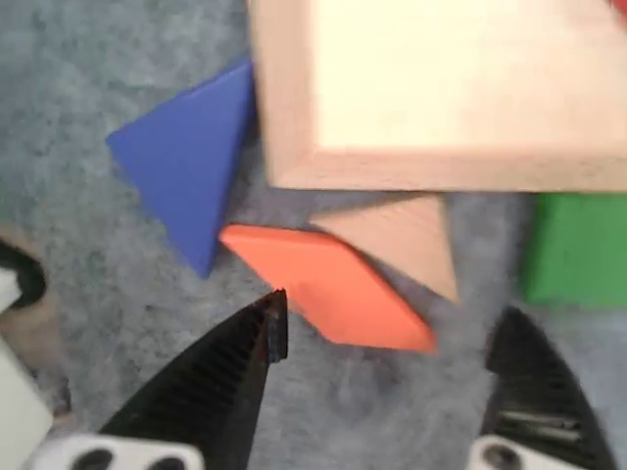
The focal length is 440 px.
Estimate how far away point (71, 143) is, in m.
0.125
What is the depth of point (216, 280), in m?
0.145
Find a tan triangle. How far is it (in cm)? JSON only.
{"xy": [402, 240], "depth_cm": 12.5}
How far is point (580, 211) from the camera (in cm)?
12.0
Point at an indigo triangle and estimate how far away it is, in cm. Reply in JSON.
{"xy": [191, 158], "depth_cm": 11.7}
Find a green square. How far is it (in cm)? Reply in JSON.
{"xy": [578, 250], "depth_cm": 12.5}
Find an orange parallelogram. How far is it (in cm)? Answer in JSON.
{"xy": [333, 288], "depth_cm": 13.4}
